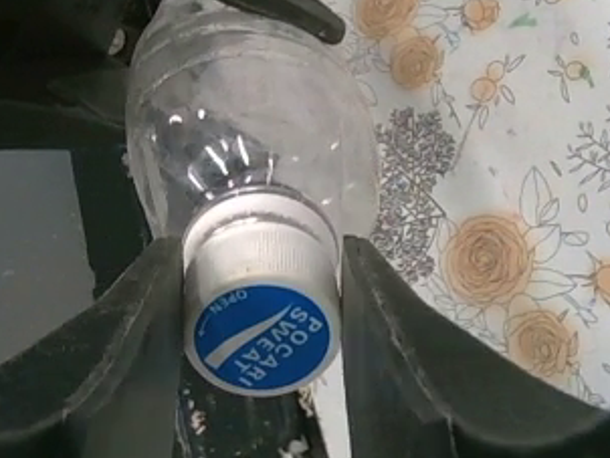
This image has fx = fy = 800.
How far away does the blue cap at pixel column 261, row 335 sit from the point where this was shot? Reply in plain English.

Seen from the camera, the blue cap at pixel column 261, row 335 lies at a depth of 142mm.

In this picture, how far from the camera is the surface at column 562, row 122? Reply in plain English.

The surface at column 562, row 122 lies at roughly 334mm from the camera.

Would the surface at column 558, row 113 be more than 200mm from the camera in this shot? True or false?

true

